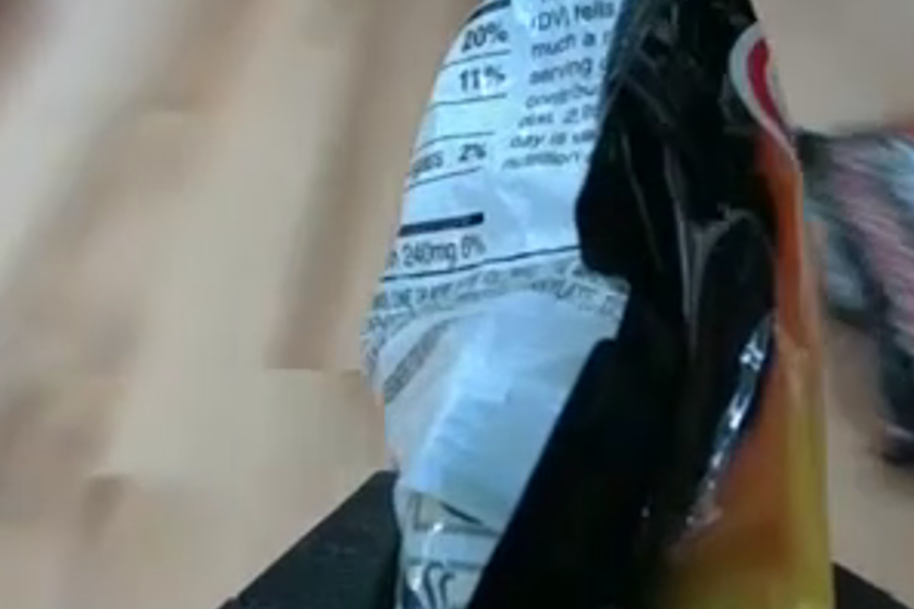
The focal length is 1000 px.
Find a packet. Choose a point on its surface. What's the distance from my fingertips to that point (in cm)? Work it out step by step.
Where the fingertips would meet: at (534, 515), depth ≈ 11.0 cm
Packet: at (595, 306), depth ≈ 7.6 cm
Ahead = object depth - fingertip depth = 7.6 - 11.0 = -3.4 cm
Right of the fingertips ≈ 0.1 cm
Down from the fingertips ≈ -2.2 cm
Total distance = sqrt(ahead^2 + right^2 + down^2) = sqrt((-3.4)^2 + 0.1^2 + (-2.2)^2) = 4.1 cm
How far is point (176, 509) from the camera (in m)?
0.289
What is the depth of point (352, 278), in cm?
34.5
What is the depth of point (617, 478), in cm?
7.6
